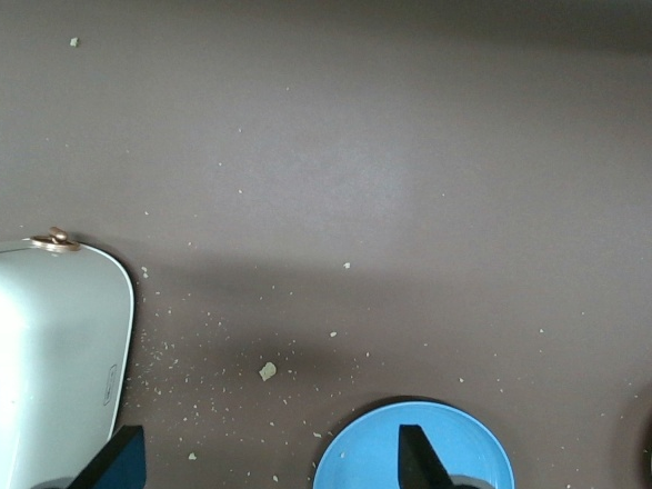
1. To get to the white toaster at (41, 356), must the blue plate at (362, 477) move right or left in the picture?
left
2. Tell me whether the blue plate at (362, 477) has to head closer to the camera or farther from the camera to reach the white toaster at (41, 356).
closer
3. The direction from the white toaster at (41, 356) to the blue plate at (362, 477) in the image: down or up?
down
